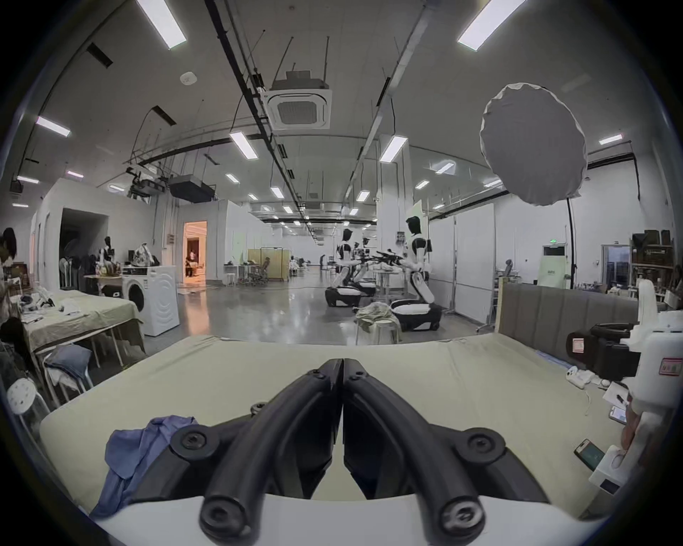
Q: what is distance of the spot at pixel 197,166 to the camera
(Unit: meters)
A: 5.661
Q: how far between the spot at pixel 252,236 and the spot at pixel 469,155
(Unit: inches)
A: 368.1
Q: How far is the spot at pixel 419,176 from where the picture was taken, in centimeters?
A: 759.1
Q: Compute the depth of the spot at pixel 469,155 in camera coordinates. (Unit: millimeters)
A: 5959
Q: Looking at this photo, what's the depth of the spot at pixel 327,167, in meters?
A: 7.861
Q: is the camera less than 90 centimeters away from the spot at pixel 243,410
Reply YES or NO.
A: YES
